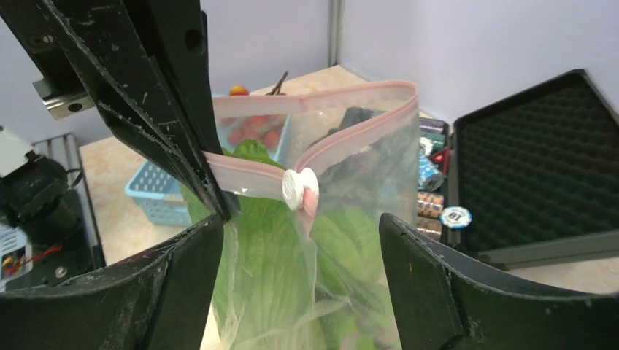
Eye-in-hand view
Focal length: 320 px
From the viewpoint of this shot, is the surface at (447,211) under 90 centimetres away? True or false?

True.

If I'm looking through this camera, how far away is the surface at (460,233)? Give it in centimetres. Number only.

42.9

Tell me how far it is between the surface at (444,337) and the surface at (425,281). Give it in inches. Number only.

0.6

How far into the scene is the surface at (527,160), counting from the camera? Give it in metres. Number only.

0.468

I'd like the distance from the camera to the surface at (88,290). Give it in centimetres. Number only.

6.3

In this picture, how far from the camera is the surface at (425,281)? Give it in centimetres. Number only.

9.4

